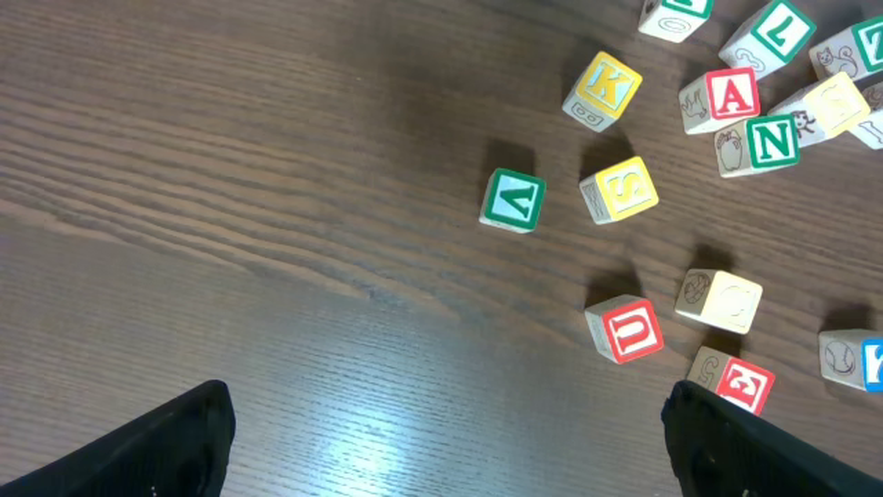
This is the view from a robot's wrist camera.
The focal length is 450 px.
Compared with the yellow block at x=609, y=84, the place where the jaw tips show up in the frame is lower.
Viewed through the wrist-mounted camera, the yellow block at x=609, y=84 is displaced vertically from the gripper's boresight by 4 cm up.
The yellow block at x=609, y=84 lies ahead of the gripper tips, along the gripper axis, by 20 cm.
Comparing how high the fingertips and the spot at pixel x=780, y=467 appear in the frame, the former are higher.
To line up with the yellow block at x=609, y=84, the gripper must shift right.
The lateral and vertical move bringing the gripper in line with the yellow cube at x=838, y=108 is 23 cm to the right and 3 cm up.
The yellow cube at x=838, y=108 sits 26 cm from the camera.
